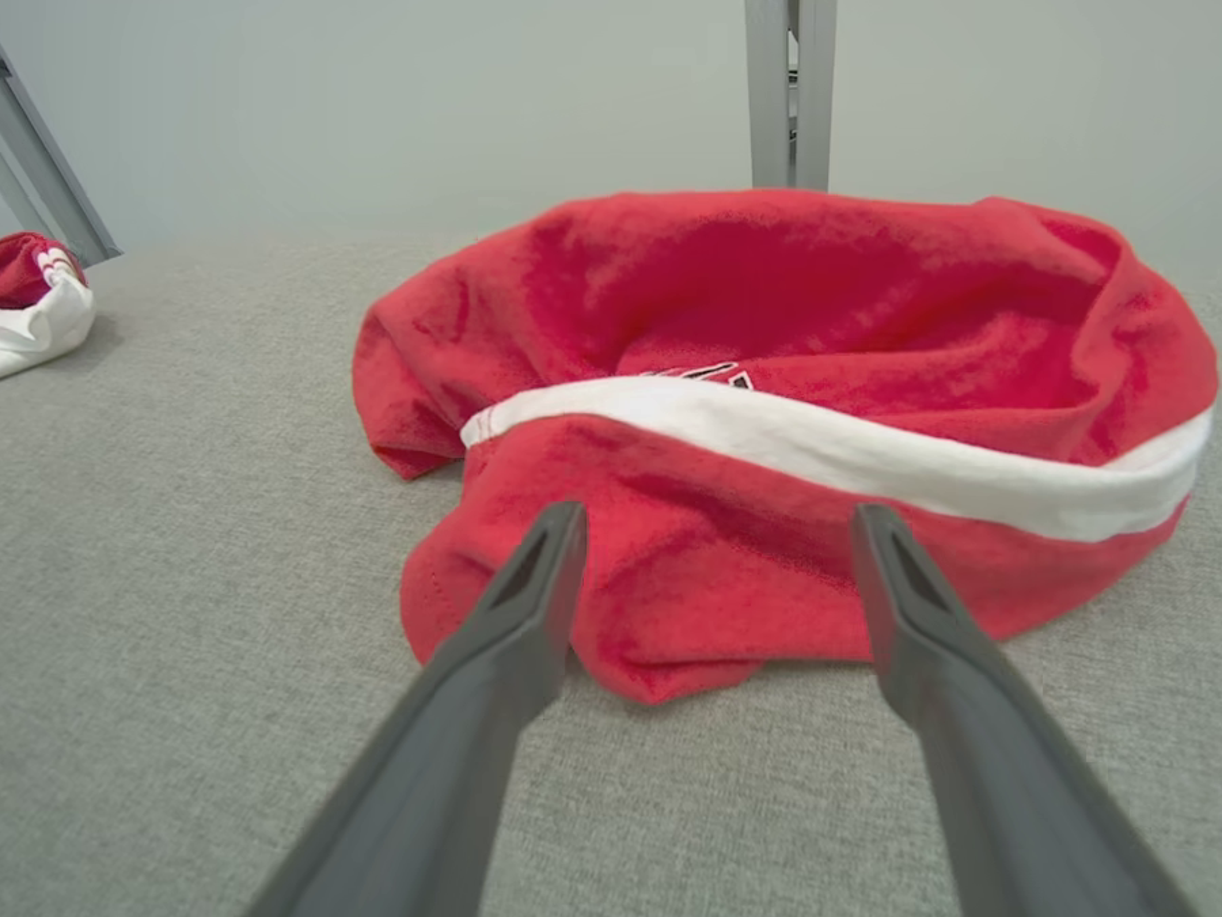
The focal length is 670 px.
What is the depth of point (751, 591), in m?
0.163
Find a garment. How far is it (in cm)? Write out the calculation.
Location: (909, 307)
Edges: (750, 192), (837, 659)
Size in the image = sqrt((837 - 750)^2 + (659 - 192)^2) = 475 px
Physical size: about 11.2 cm
Depth = focal length * physical size / size in the image = 670 * 11.2 / 475 = 15.8 cm
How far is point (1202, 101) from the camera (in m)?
0.525
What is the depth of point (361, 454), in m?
0.255
